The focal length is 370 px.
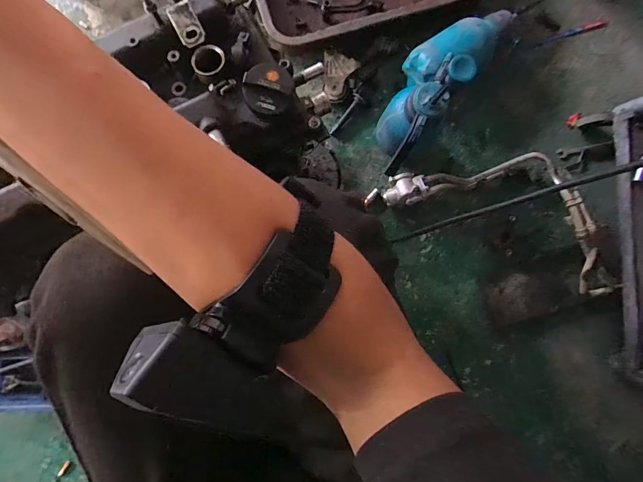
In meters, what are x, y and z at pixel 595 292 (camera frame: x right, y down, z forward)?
(0.806, 0.153, 1.079)

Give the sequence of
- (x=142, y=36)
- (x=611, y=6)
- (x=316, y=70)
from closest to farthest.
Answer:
(x=142, y=36)
(x=316, y=70)
(x=611, y=6)

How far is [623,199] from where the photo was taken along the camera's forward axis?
0.913 m

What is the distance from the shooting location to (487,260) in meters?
1.043

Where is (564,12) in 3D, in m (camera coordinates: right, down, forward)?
(0.665, -0.625, 1.004)

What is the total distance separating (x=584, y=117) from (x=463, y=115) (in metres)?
0.313

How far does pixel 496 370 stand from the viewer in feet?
3.368

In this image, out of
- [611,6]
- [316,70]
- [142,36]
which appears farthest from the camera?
[611,6]

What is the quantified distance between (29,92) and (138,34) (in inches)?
13.01

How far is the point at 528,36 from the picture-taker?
3.386ft

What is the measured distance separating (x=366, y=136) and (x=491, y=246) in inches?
18.38

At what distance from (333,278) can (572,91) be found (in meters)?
1.229

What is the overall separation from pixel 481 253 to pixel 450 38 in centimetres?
57.1

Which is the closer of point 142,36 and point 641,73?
point 142,36

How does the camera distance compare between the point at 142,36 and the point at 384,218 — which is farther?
the point at 384,218

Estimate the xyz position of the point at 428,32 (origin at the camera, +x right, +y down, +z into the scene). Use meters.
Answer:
(0.278, -0.538, 0.947)

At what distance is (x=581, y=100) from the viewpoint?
3.327 ft

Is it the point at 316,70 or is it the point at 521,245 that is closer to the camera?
the point at 316,70

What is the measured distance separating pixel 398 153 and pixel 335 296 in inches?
27.12

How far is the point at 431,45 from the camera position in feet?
2.944

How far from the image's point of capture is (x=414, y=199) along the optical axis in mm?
947

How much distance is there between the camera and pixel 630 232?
3.182 feet

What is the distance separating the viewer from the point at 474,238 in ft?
3.466
